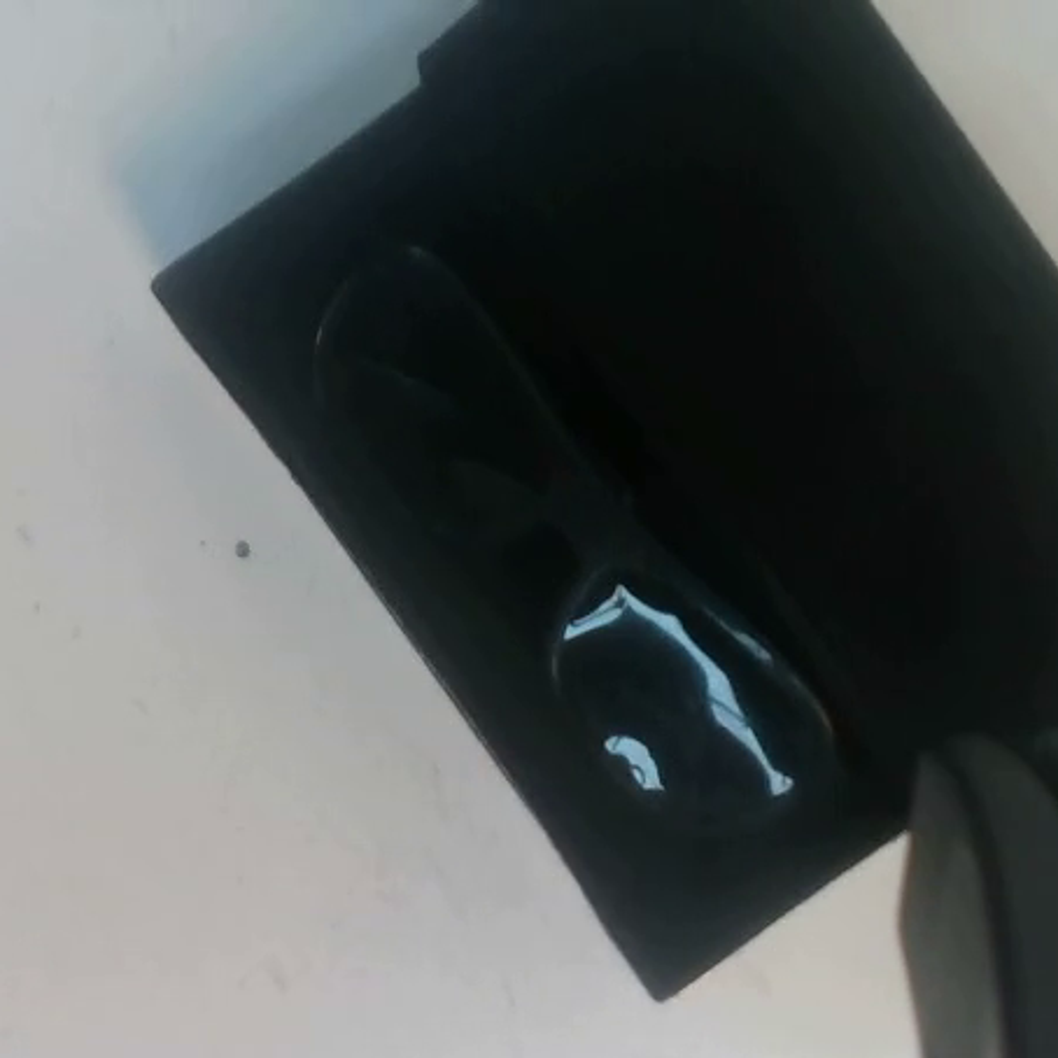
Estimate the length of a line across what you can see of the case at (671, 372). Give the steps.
True span ≈ 16.0 cm
Opposite edges: (437, 42), (933, 741)
Span in the image = √((933 − 437)² + (741 − 42)²) = 857 px
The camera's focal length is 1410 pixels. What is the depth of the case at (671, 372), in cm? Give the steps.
Depth = focal length × true span / span in the image = 1410 × 16.0 / 857 = 26.3 cm
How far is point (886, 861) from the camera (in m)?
0.30
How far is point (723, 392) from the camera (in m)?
0.26
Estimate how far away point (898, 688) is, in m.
0.26
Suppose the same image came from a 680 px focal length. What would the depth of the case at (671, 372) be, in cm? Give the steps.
Depth = focal length × true span / span in the image = 680 × 16.0 / 857 = 12.7 cm
